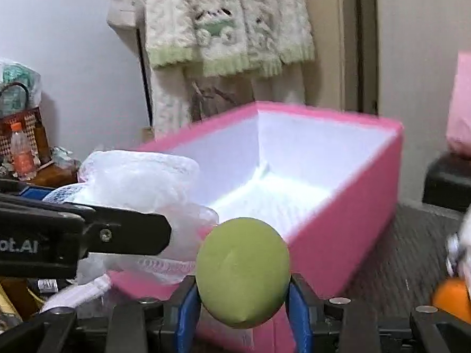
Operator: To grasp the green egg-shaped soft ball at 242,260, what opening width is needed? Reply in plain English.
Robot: My estimate is 3.1 centimeters.
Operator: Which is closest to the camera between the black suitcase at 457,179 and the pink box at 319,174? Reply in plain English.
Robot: The pink box is closer.
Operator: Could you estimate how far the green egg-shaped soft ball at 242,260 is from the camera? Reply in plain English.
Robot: About 12.6 centimeters from the camera.
